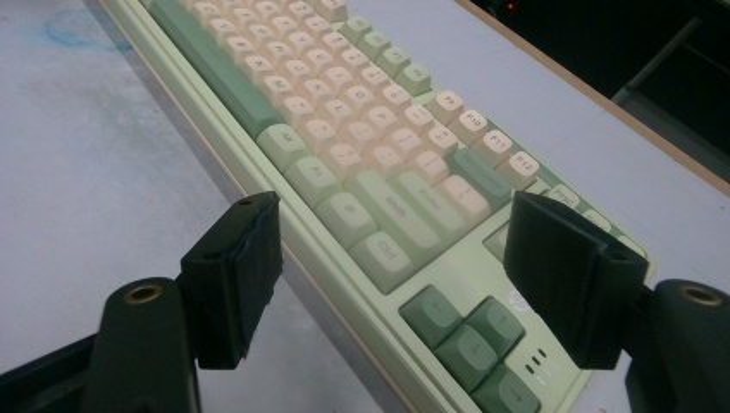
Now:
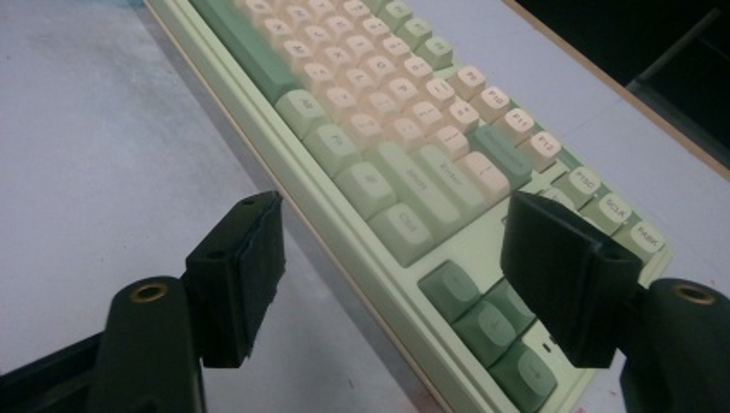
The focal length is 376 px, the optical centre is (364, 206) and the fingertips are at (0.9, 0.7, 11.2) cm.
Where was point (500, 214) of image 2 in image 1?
[480, 236]
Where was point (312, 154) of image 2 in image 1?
[293, 186]
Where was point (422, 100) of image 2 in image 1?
[401, 127]
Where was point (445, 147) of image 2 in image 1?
[424, 172]
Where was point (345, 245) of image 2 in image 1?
[326, 275]
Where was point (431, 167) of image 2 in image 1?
[410, 193]
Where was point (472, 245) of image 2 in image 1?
[452, 269]
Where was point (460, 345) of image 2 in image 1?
[441, 370]
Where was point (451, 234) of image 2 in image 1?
[431, 260]
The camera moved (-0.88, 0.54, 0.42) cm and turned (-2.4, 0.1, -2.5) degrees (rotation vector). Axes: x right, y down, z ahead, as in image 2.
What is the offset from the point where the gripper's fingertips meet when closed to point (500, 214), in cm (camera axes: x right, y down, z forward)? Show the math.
Match in image 1: (480, 236)
Lens distortion: small
Corrected for the turn = (480, 236) rotated by (2.4, -0.1, 2.5) degrees = (478, 225)
Disparity in x = 478 - 500 = -22 px
Pixels from centre = 478 - 364 = 114 px
Depth = (focal length * move right - pixels from centre * move ahead) / disparity = (376 * (-0.88) - 114 * 0.42) / (-22) = (-330.88 - 47.88) / (-22) = -378.76 / (-22) = 17.2 cm
Right of the camera = (x - centre x) * depth / focal length = (500 - 364) * 17.2 / 376 = 6.2 cm
Down from the camera = (y - centre y) * depth / focal length = (214 - 206) * 17.2 / 376 = 0.4 cm
Offset = (right, down, depth) - fingertips = (6.2, 0.4, 17.2) - (0.9, 0.7, 11.2) = (5.3, -0.3, 6.0) cm
If I closed now, would that point be between the fingertips? no
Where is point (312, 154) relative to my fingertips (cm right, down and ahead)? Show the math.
Match in image 1: (293, 186)
Lens distortion: small
Corrected for the turn = (293, 186) rotated by (2.4, -0.1, 2.5) degrees = (293, 167)
Disparity in x = 293 - 312 = -19 px
Pixels from centre = 293 - 364 = -71 px
Depth = (focal length * move right - pixels from centre * move ahead) / disparity = (376 * (-0.88) - (-71) * 0.42) / (-19) = (-330.88 - (-29.82)) / (-19) = -301.06 / (-19) = 15.8 cm
Right of the camera = (x - centre x) * depth / focal length = (312 - 364) * 15.8 / 376 = -2.2 cm
Down from the camera = (y - centre y) * depth / focal length = (154 - 206) * 15.8 / 376 = -2.2 cm
Offset = (right, down, depth) - fingertips = (-2.2, -2.2, 15.8) - (0.9, 0.7, 11.2) = (-3.1, -2.9, 4.6) cm
If I closed now, would that point be between the fingertips? no
